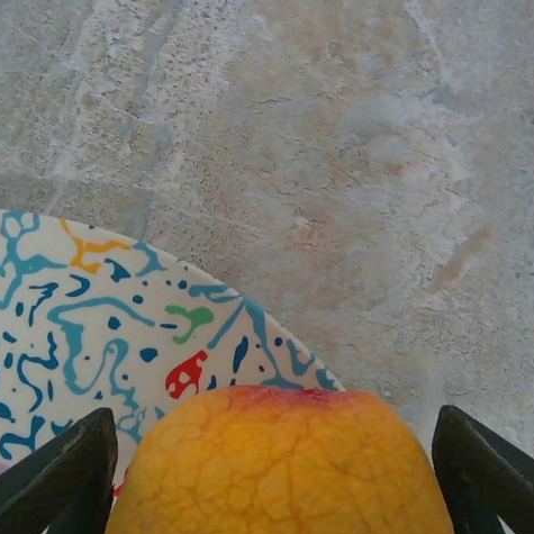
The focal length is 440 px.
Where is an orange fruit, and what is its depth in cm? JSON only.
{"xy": [279, 479], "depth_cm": 6.7}
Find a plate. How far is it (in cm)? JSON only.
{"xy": [16, 314], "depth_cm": 11.3}
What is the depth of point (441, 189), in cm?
14.1
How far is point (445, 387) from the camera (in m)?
0.129
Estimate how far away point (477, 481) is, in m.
0.075
